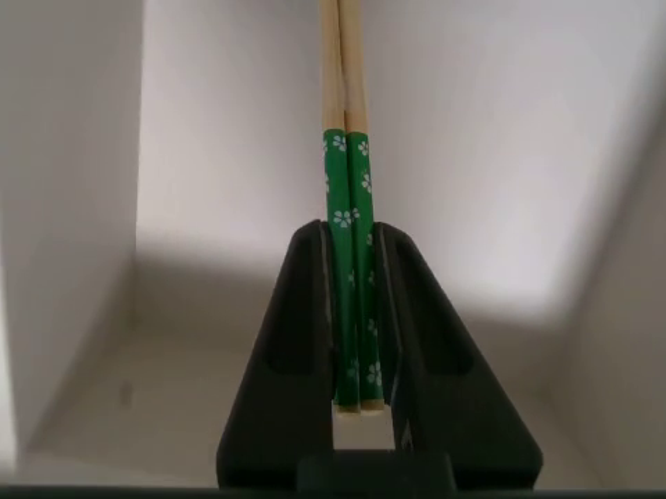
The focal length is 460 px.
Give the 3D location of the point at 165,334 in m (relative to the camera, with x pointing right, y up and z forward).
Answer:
(-0.126, -0.064, 0.337)

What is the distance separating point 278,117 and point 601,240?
231 millimetres

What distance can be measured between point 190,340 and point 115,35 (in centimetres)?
21.0

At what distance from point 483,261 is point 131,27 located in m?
0.266

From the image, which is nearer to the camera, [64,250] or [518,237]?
[64,250]

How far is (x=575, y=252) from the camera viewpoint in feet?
1.037

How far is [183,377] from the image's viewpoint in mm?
306

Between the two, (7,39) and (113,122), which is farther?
(113,122)

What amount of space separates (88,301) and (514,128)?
11.16 inches

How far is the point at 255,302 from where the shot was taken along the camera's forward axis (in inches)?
13.09

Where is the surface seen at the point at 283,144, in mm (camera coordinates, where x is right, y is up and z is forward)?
(-32, 68, 294)

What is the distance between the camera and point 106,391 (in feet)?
0.913

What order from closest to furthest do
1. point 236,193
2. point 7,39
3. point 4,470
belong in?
point 7,39, point 4,470, point 236,193

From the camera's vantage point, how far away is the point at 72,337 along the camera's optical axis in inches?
9.85

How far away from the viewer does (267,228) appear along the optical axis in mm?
313

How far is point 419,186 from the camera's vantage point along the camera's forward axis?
30.3 centimetres

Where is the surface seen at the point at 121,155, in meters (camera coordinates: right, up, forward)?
(-0.127, 0.056, 0.268)

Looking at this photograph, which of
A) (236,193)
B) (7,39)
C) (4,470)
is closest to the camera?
(7,39)

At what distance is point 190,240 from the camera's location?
316 millimetres

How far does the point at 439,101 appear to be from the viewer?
288mm

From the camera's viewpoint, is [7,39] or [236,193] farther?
[236,193]

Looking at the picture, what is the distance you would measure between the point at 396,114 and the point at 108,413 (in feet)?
0.834

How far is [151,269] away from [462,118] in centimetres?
23.7
